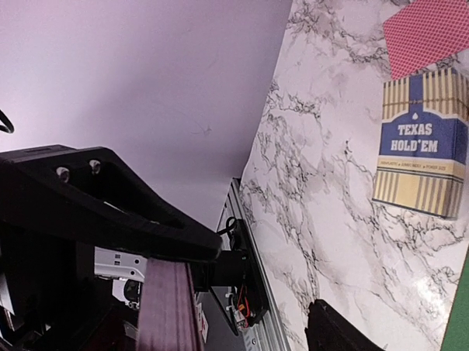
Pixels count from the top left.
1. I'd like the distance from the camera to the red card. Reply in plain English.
Approximately 14.7 centimetres.
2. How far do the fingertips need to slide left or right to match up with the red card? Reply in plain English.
15.7 centimetres to the right to line up with the red card.
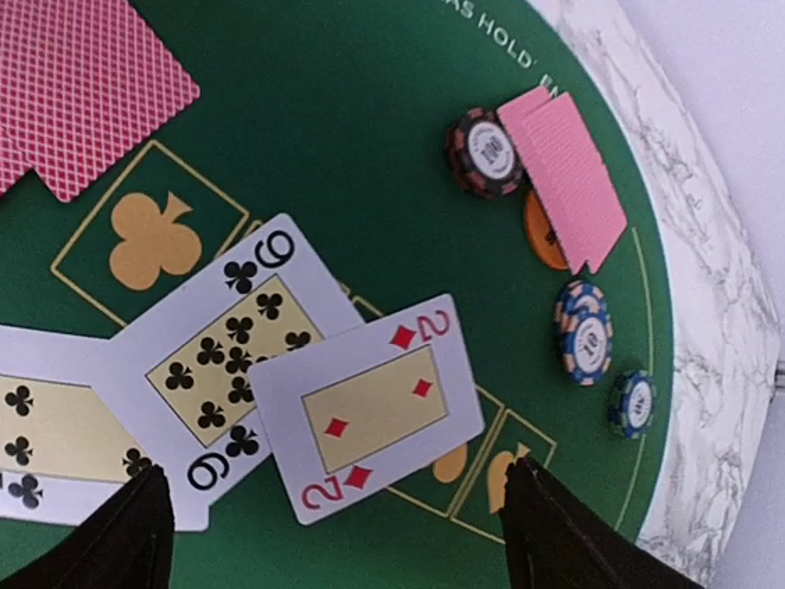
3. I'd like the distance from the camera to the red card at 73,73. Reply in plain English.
Approximately 13.7 centimetres.
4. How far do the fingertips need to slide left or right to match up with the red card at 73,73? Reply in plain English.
8.8 centimetres to the left to line up with the red card at 73,73.
